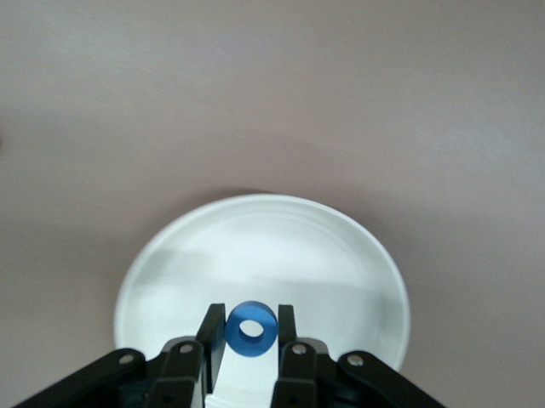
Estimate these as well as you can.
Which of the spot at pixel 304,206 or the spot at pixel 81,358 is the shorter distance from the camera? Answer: Looks like the spot at pixel 304,206.
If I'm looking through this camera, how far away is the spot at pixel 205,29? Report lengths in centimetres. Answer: Roughly 20.6cm from the viewpoint.
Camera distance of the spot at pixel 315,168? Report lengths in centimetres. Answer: Depth: 22.8cm.
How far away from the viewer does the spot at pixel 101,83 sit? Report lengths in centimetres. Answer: It's 20.9cm away.
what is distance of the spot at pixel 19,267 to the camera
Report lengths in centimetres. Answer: That's 23.1cm.
